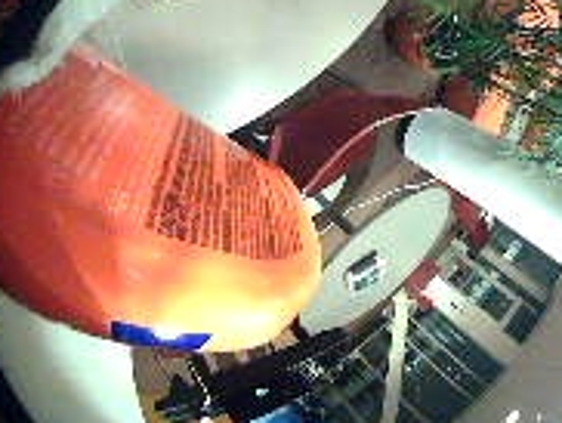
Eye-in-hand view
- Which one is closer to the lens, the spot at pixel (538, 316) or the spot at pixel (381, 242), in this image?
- the spot at pixel (381, 242)
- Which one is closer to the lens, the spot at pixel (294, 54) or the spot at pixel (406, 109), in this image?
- the spot at pixel (294, 54)
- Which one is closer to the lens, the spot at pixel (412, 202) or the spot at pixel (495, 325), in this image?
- the spot at pixel (412, 202)
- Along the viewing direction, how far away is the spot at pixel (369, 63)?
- 117.4 centimetres
